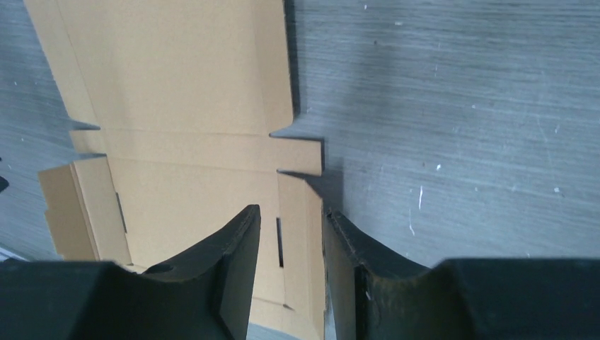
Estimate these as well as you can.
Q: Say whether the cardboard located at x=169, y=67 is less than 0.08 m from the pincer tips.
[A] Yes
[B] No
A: B
